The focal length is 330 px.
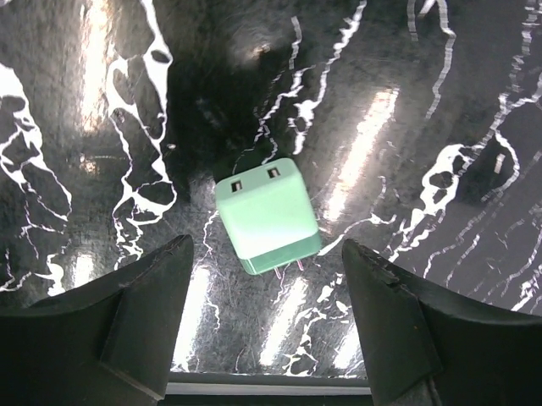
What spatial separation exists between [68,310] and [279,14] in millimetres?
125

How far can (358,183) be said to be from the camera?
0.178 m

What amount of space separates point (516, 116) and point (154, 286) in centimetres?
19.6

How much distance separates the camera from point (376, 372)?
0.345ft

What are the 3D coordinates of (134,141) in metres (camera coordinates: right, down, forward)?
(-0.061, -0.029, 0.146)

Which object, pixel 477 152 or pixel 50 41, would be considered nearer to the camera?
pixel 50 41

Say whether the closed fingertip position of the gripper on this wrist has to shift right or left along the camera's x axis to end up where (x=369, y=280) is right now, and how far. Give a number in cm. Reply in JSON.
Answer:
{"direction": "right", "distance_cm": 3.5}

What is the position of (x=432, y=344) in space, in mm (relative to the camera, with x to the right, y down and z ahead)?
(34, 30, 70)

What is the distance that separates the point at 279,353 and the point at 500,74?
218 mm

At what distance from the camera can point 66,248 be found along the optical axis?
0.167 m

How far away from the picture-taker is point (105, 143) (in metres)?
0.144

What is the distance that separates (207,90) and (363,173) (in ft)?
0.296

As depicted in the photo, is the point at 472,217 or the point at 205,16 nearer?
the point at 205,16

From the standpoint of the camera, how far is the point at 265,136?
0.511 feet

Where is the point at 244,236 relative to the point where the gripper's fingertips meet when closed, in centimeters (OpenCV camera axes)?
(-1.1, -0.6, 0.1)

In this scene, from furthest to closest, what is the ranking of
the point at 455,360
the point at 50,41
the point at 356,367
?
1. the point at 356,367
2. the point at 50,41
3. the point at 455,360

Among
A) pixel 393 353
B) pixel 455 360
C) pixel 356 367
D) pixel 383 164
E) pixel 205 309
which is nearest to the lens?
pixel 455 360

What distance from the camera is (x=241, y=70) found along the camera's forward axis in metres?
0.139

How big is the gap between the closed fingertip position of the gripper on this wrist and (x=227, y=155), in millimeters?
48

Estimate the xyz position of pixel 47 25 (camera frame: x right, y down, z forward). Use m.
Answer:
(-0.082, -0.066, 0.120)

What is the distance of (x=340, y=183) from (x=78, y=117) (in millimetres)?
127

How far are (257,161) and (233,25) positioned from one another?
6.0 centimetres

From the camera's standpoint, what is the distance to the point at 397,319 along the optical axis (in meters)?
0.088

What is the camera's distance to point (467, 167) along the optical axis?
0.185m

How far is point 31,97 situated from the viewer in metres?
0.130

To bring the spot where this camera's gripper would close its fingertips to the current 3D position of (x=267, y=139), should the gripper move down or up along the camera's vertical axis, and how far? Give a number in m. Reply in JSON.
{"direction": "up", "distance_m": 0.051}

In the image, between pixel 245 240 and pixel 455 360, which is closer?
pixel 455 360
